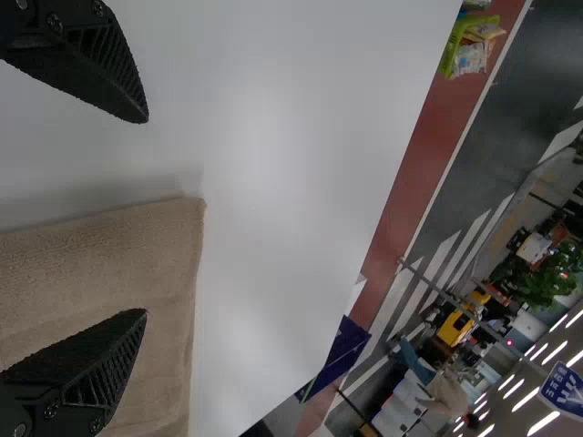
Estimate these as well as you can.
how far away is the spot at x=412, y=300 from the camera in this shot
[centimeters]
522.2 cm
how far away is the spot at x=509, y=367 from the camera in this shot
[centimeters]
869.9 cm
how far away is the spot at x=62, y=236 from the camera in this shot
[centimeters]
25.7 cm
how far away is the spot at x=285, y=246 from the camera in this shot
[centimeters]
48.1 cm
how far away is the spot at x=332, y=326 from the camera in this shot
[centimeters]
80.1 cm
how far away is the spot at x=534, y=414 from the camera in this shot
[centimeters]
646.9 cm
